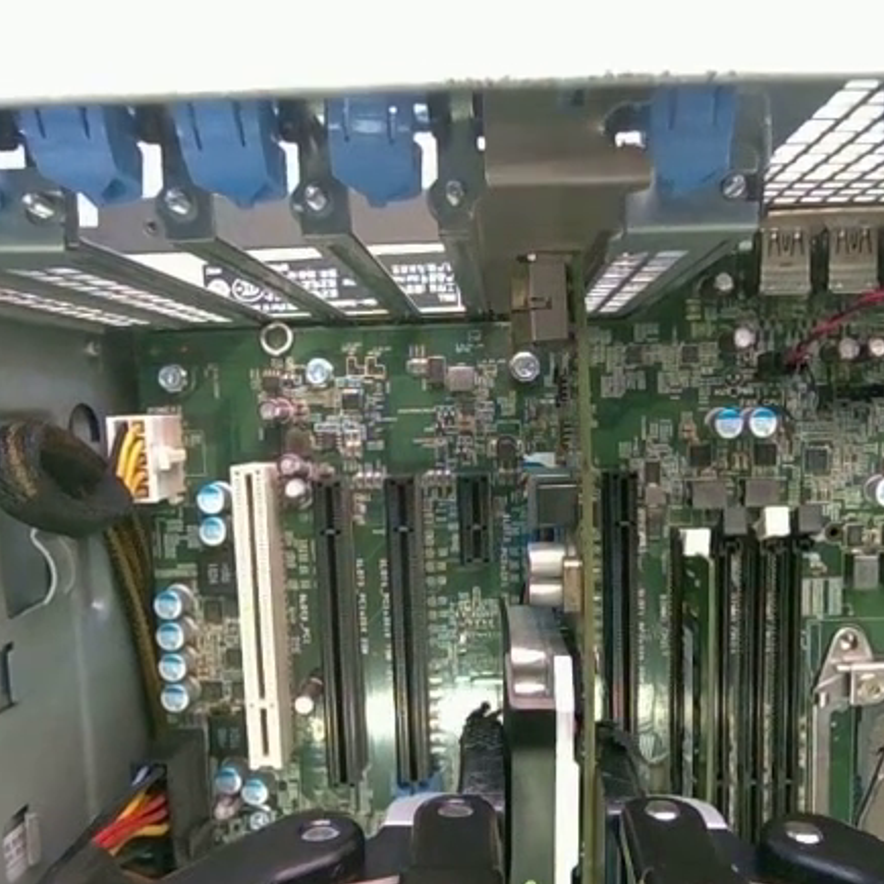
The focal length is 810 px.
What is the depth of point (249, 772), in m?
0.235
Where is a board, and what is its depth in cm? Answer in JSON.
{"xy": [383, 408], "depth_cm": 22.8}
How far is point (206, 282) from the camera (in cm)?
16.1
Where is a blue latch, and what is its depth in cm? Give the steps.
Pixel: (229, 143)
Opposite edges: (183, 161), (278, 140)
Apparent span = √((278 - 183)² + (161 - 140)²) = 97 px
Real span ≈ 1.3 cm
Depth = focal length · real span / apparent span = 810 · 1.3 / 97 = 10.9 cm
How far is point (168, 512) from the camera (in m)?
0.231
